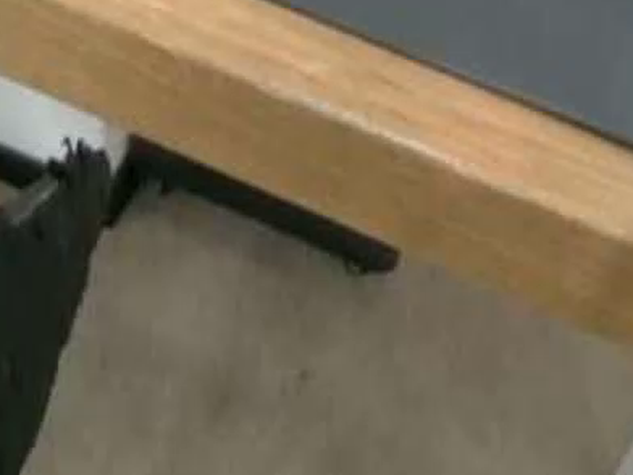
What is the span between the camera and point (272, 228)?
1246 millimetres

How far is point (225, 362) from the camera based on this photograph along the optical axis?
41.86 inches

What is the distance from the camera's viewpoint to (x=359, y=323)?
1.150 m

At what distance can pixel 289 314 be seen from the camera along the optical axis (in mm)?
1138

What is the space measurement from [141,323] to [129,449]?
155 millimetres

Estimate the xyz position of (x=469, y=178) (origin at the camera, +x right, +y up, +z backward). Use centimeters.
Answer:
(3.5, 1.0, -17.7)

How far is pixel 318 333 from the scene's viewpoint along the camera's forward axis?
112.8 cm

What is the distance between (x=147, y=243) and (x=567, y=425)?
2.094ft

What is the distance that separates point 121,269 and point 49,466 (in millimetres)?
256

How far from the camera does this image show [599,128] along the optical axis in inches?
7.70

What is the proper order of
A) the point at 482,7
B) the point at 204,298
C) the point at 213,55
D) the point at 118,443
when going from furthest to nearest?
1. the point at 204,298
2. the point at 118,443
3. the point at 482,7
4. the point at 213,55

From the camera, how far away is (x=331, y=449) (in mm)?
1010

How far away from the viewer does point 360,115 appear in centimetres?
18.3

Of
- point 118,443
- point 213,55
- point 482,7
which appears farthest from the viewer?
point 118,443

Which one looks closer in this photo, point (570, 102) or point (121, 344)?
point (570, 102)

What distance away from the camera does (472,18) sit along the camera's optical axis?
0.215 metres

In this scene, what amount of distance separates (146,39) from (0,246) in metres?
0.094

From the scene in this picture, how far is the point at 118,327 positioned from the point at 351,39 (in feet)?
2.995

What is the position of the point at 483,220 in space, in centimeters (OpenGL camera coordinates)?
(3.9, 0.3, -18.0)

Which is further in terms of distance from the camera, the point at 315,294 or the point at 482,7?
the point at 315,294

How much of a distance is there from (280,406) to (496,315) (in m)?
0.376

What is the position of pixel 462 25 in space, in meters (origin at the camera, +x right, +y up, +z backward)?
(0.040, 0.044, -0.211)

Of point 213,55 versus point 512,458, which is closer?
point 213,55
